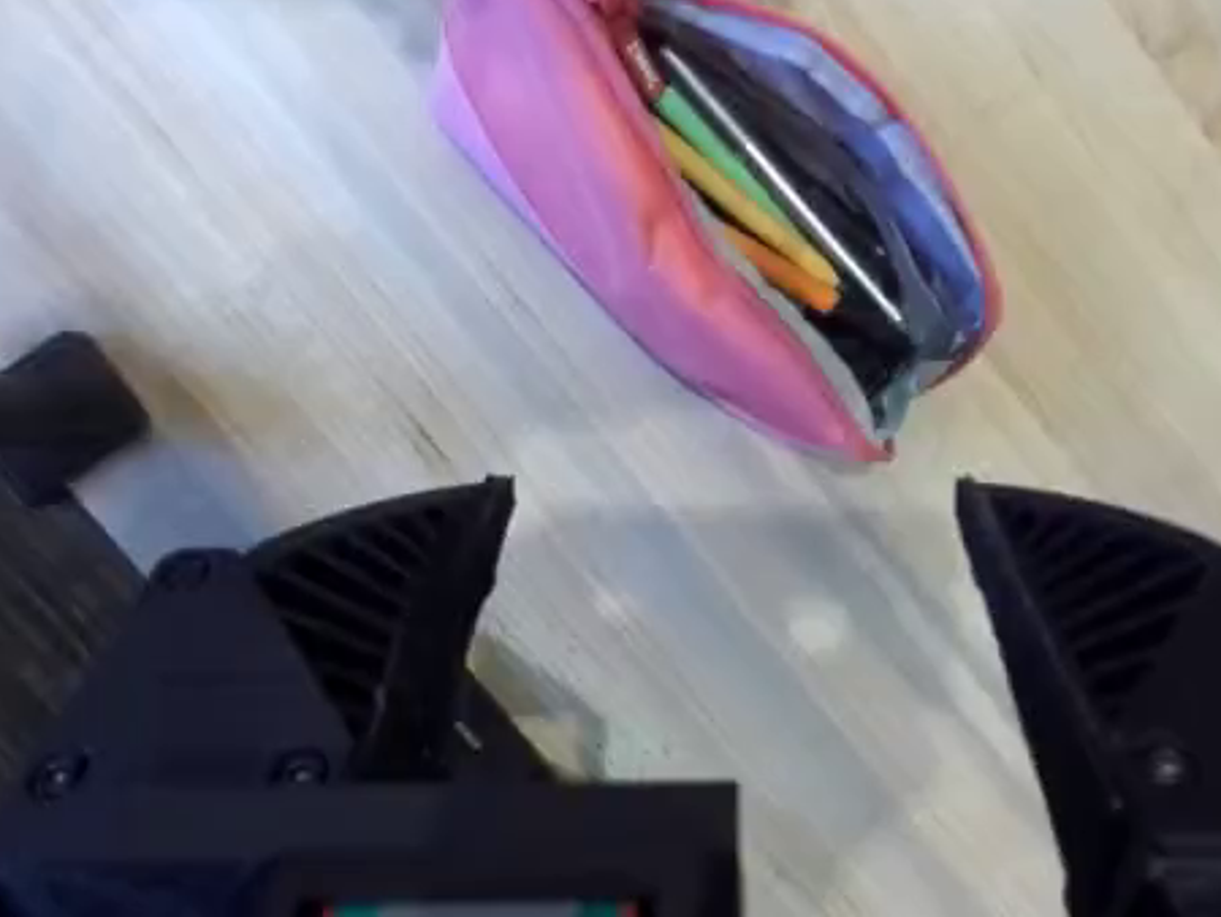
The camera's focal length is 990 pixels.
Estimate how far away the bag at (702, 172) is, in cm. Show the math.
Real size ~ 12.2 cm
Edge pixels: (586, 289), (834, 42)
Size in the image = sqrt((834 - 586)**2 + (289 - 42)**2) = 350 px
Distance = focal length * real size / size in the image = 990 * 12.2 / 350 = 34.5 cm
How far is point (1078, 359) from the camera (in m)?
0.420
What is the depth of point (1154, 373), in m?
0.424
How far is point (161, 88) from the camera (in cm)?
37.8
